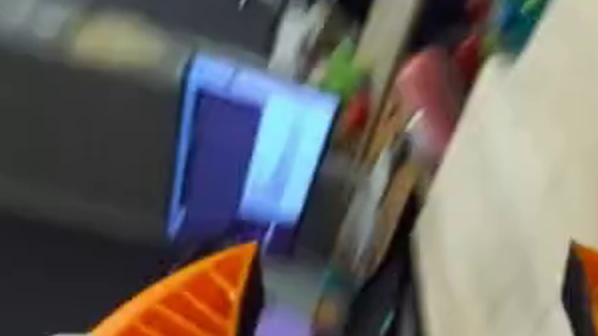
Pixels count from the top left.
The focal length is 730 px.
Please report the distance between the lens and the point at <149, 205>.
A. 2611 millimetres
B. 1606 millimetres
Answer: A.
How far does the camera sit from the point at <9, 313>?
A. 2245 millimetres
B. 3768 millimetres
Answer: A.
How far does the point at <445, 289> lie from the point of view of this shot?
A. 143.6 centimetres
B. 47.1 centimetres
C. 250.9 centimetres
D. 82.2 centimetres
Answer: D.
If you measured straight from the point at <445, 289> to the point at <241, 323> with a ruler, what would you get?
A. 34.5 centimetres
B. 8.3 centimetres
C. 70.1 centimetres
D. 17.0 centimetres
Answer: C.
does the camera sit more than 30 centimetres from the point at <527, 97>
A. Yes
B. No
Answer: A.
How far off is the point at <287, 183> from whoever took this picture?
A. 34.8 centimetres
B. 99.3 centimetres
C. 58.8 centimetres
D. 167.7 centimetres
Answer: D.
